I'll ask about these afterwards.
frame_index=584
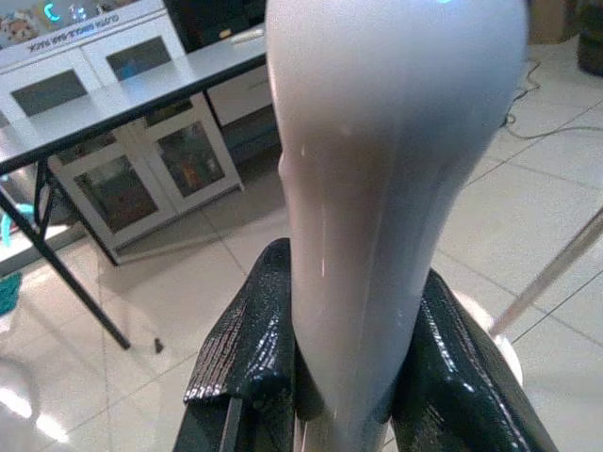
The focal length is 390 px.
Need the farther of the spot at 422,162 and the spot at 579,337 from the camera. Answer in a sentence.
That's the spot at 579,337.

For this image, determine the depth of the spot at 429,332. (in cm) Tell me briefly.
Roughly 6.3 cm.

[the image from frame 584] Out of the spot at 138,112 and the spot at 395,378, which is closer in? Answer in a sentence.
That's the spot at 395,378.

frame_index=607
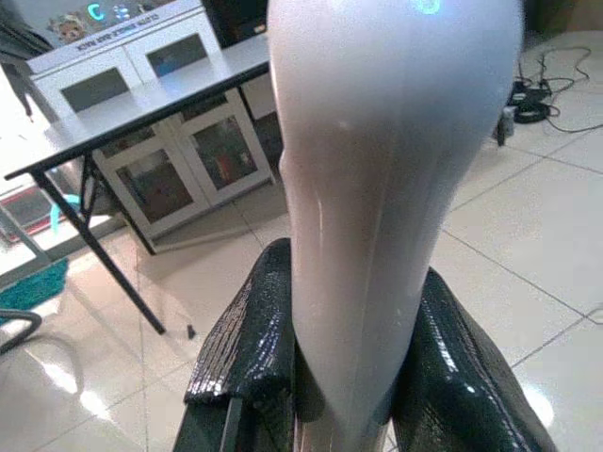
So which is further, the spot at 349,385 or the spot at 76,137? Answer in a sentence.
The spot at 76,137 is the farther one.

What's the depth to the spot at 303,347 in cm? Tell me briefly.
About 6.1 cm.

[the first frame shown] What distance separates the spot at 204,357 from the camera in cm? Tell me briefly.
Approximately 6.0 cm.

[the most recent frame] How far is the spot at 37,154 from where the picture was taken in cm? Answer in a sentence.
I'd say 101.3 cm.

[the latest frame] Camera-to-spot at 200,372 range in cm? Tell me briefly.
Close to 5.9 cm.

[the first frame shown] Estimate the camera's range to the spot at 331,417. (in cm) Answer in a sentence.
Its depth is about 6.6 cm.

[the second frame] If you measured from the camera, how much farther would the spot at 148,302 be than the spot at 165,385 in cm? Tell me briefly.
33.7 cm farther.

